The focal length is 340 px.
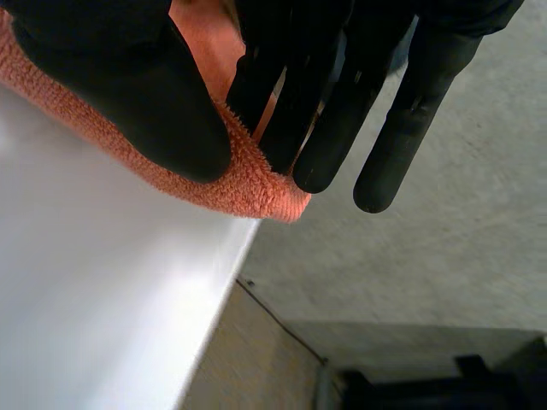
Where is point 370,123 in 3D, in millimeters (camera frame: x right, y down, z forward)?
(211, -167, 711)

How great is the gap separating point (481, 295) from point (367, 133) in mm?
580

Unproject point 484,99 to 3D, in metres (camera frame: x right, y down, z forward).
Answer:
(0.398, -0.192, 0.622)

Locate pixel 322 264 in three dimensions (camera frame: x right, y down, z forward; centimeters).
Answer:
(15.9, 19.1, 103.3)

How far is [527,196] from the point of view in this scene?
71.1 cm

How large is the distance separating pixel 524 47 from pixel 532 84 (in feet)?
0.233

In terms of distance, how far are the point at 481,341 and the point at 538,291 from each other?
0.273m

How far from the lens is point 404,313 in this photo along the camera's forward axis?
1061 millimetres

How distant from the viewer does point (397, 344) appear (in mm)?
1188

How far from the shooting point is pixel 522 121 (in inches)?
24.70

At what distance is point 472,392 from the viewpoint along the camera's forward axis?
118.7cm

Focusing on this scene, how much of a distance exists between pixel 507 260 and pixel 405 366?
0.650 metres

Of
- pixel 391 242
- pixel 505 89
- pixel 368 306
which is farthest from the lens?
pixel 368 306

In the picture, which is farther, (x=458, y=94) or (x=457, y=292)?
(x=457, y=292)

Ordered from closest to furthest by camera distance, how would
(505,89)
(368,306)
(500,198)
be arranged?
(505,89) → (500,198) → (368,306)

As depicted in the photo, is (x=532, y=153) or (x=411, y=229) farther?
(x=411, y=229)

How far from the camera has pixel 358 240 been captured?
92.2 cm

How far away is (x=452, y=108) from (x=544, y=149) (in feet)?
0.642

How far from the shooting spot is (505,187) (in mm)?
713

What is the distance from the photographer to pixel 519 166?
0.679 metres

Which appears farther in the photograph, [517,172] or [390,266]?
[390,266]

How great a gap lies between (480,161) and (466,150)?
40 mm

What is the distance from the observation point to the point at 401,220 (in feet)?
2.758
